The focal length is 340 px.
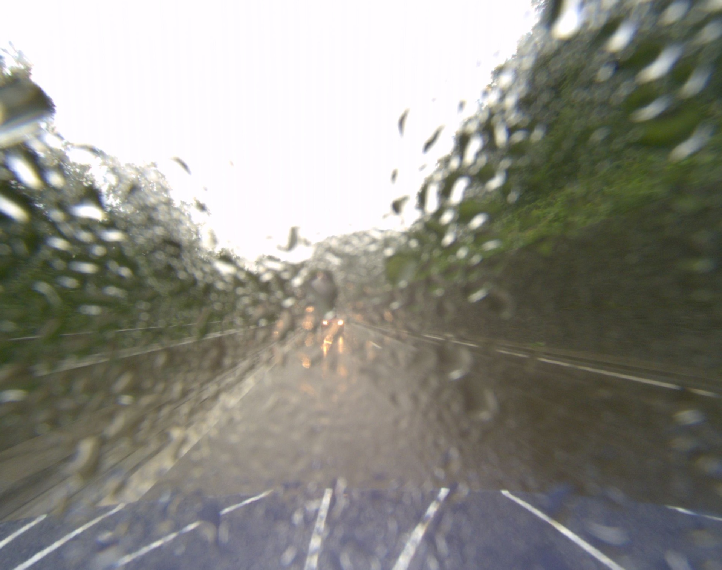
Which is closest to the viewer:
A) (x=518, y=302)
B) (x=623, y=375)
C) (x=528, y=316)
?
(x=623, y=375)

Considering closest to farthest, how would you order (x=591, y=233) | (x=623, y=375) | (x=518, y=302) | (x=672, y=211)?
(x=623, y=375), (x=672, y=211), (x=591, y=233), (x=518, y=302)

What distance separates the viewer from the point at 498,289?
17950 mm

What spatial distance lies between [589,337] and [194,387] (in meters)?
11.1

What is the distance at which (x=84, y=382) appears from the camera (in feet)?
13.9

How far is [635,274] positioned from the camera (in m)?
10.4

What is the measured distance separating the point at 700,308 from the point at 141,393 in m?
11.7

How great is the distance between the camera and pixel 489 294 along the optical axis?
18.7 m

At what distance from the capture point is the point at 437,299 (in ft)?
89.5

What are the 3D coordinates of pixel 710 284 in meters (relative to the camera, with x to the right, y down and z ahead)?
(7.53, 0.04, 8.27)

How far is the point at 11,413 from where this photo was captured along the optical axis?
314cm

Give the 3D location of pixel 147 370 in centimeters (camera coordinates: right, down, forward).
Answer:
(-392, 156, 581)

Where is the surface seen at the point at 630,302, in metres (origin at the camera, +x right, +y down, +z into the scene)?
(7.22, 0.55, 10.02)

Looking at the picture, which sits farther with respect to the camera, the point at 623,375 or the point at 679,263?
the point at 679,263

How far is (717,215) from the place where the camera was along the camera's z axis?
29.1 ft

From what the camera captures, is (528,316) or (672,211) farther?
(528,316)

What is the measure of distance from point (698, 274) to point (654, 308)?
3.64ft

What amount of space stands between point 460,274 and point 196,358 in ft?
63.5

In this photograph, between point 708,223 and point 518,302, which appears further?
point 518,302

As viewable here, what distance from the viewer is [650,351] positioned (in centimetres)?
891

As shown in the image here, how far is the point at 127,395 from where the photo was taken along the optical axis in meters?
5.16

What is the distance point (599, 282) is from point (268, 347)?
40.1ft

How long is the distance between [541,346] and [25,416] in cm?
1382
